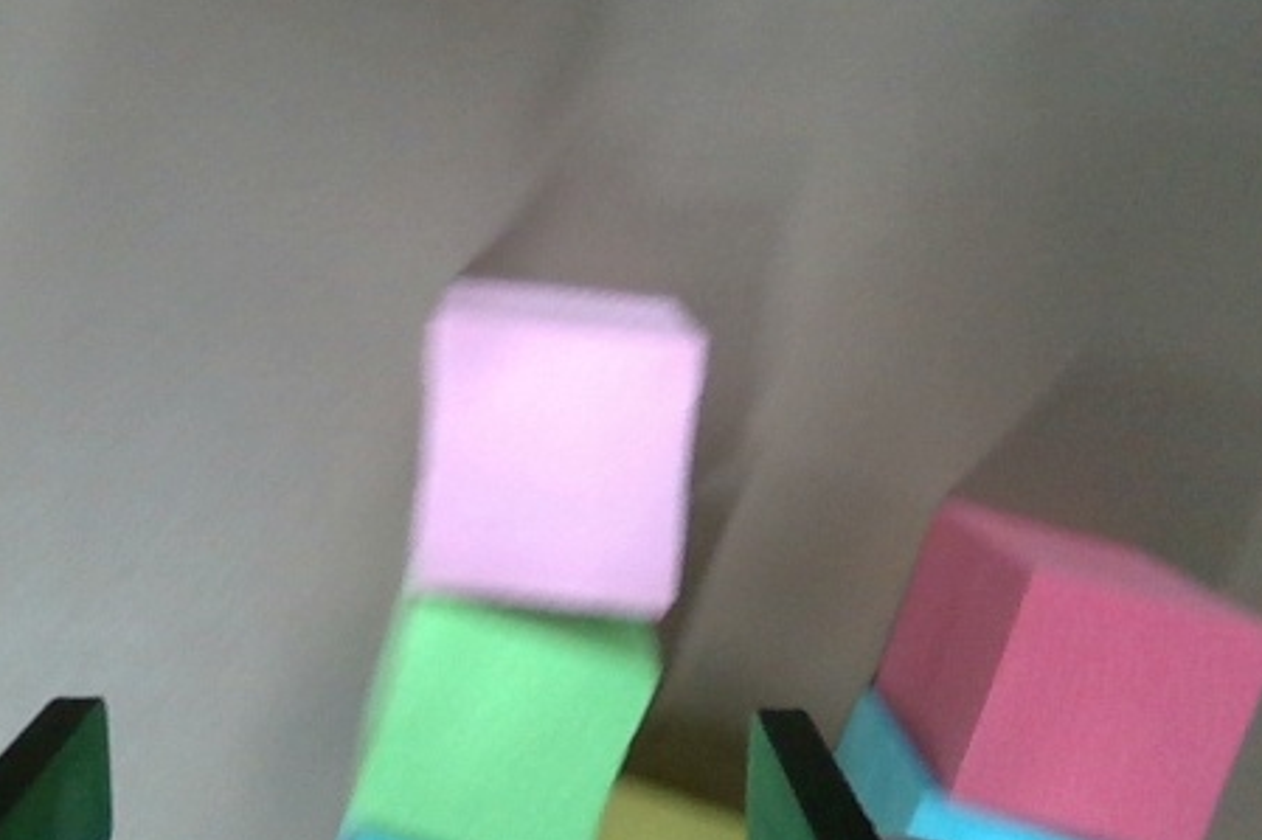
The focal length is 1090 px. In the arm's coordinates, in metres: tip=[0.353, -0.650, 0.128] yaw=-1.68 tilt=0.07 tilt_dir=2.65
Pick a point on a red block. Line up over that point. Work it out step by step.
Red block: at (1080, 681)
Spot straight below the gripper: (462, 584)
Offset right in the picture ≈ 0.137 m
Offset up in the picture ≈ -0.026 m
Picture right, in the arm's axes = (cos(yaw), sin(yaw)) = (cos(-1.68), sin(-1.68)) = (-0.109, -0.994)
Picture up, in the arm's axes = (-sin(yaw), cos(yaw)) = (0.994, -0.109)
Move = offset right · picture right + offset up · picture up = 0.137 · (-0.109, -0.994) + (-0.026) · (0.994, -0.109) = (-0.041, -0.133) m
New position = tip + move = (0.353, -0.650) + (-0.041, -0.133) = (0.312, -0.783) m
Distance to move = √((-0.041)² + (-0.133)²) = 0.139 m
Lined up to begin with (within 0.02 m)? 0.139 ≥ 0.02, so no
